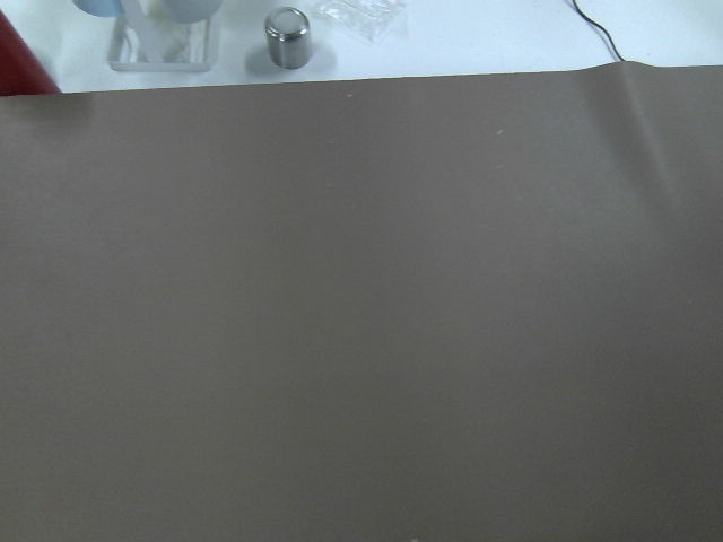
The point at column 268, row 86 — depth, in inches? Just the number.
21.5
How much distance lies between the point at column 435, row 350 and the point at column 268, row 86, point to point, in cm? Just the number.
32.1
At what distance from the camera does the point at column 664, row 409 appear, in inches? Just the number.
17.6
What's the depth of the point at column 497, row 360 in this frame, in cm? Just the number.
45.5
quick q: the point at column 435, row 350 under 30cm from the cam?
no
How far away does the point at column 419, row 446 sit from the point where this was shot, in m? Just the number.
0.426
